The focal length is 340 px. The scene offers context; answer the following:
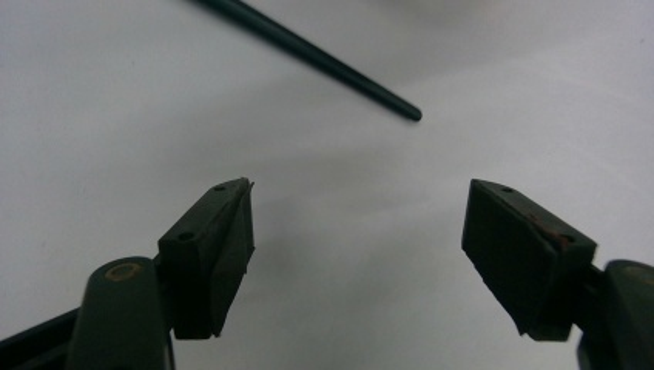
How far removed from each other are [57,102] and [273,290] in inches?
3.77

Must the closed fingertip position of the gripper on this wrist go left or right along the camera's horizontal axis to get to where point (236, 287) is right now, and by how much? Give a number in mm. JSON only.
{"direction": "left", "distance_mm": 32}

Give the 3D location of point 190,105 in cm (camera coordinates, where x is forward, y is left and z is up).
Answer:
(11.4, 4.7, 2.7)

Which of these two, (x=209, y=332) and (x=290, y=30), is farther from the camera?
(x=290, y=30)

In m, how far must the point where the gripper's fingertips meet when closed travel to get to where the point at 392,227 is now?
0.02

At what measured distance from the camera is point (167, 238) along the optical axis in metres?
0.07

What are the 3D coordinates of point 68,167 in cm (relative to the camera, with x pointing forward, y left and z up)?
(11.0, 8.6, 0.6)

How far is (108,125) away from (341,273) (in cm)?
9.6

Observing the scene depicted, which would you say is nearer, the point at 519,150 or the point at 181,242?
the point at 181,242

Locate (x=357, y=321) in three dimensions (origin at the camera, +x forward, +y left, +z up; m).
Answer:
(0.129, -0.011, -0.052)

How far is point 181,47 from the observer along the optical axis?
112 millimetres

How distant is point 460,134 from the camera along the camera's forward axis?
0.13m

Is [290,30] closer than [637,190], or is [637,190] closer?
[290,30]

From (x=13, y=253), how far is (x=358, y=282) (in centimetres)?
11.7

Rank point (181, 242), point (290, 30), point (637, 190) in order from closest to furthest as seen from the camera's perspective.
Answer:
1. point (181, 242)
2. point (290, 30)
3. point (637, 190)

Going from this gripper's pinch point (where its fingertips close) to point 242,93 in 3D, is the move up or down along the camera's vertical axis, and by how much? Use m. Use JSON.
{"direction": "up", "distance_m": 0.040}

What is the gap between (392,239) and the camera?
0.13 m

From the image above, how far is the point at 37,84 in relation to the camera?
4.20 inches

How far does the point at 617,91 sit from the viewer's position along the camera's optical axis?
5.44 inches

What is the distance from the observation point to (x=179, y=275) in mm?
66

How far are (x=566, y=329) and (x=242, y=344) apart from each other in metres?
0.10

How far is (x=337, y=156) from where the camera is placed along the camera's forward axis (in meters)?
0.12

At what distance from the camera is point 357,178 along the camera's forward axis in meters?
0.12

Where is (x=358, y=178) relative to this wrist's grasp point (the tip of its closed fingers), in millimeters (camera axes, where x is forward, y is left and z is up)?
(11, -2, 10)

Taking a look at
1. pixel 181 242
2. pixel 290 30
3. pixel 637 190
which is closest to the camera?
pixel 181 242

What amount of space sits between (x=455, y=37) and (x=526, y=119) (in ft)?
0.14

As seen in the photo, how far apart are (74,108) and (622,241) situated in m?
0.22
